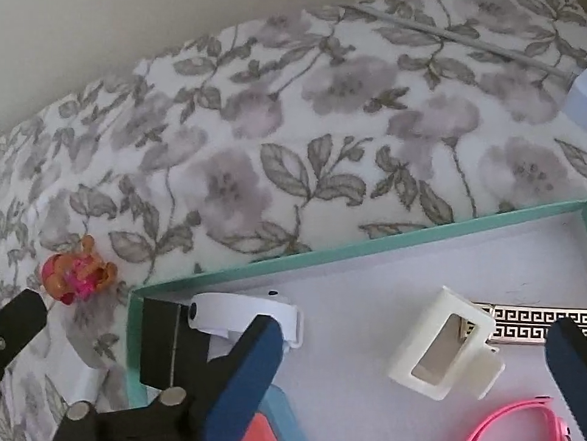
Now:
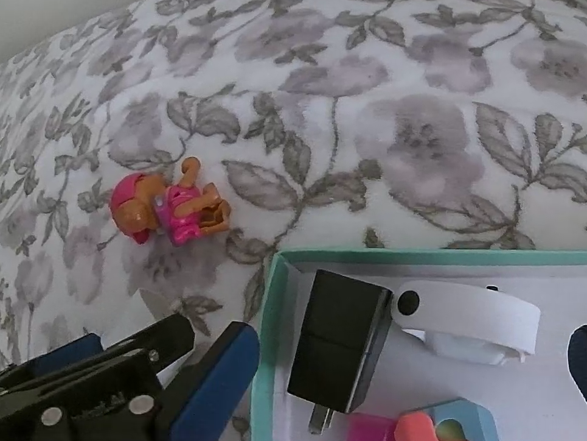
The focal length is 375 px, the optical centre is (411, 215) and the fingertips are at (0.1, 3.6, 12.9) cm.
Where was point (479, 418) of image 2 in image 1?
[264, 394]
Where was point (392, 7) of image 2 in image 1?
[215, 74]
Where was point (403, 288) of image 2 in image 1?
[192, 301]
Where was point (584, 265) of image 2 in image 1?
[349, 259]
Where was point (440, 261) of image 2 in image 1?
[227, 277]
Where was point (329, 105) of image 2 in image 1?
[164, 175]
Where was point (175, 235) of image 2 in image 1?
[81, 293]
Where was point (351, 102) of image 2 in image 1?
[177, 170]
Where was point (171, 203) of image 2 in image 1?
[75, 271]
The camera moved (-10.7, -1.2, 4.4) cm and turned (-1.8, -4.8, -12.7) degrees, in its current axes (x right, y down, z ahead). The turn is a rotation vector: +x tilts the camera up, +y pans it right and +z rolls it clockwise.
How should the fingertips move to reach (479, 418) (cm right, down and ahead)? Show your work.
Match in image 1: (264, 394)
Lens distortion: too large to triangulate
Depth by eye: about 13.3 cm
Right of the camera: about 2.7 cm
Down from the camera: about 8.1 cm
Offset = (right, down, depth) - fingertips = (2.7, 8.1, 13.3) - (0.1, 3.6, 12.9) = (2.6, 4.5, 0.4) cm
Between the fingers? no
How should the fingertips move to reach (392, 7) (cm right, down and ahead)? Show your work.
Match in image 1: (215, 74)
Lens distortion: too large to triangulate
Depth by eye: about 25.7 cm
Right of the camera: about -1.4 cm
Down from the camera: about -16.0 cm
Offset = (right, down, depth) - fingertips = (-1.4, -16.0, 25.7) - (0.1, 3.6, 12.9) = (-1.5, -19.6, 12.8) cm
Between the fingers? no
